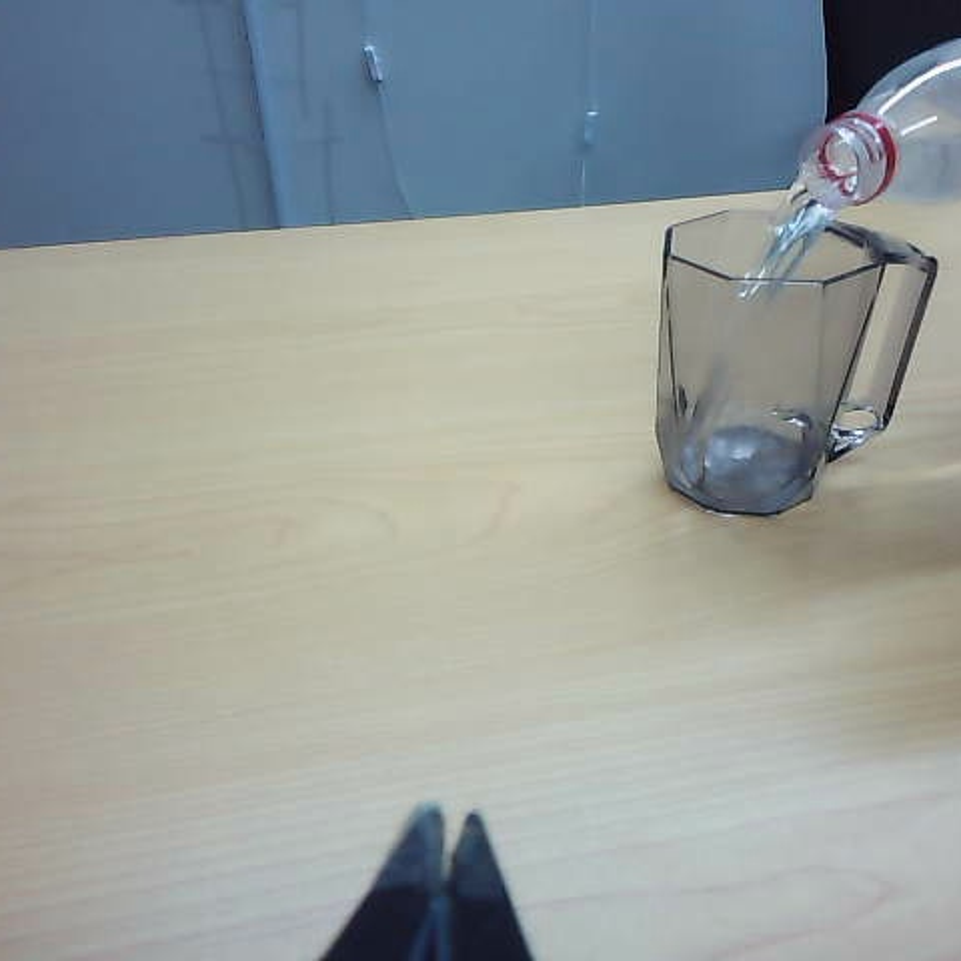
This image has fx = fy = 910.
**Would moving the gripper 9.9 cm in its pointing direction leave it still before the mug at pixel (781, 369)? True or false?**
true

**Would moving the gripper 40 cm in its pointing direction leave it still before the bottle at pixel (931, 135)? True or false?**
false

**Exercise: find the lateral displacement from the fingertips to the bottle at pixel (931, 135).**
right by 14.0 cm

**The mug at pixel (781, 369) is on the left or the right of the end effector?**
right

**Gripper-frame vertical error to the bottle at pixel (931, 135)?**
up by 3.2 cm

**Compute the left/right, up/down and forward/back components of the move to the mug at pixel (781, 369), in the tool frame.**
right by 9.4 cm, down by 4.2 cm, forward by 23.9 cm

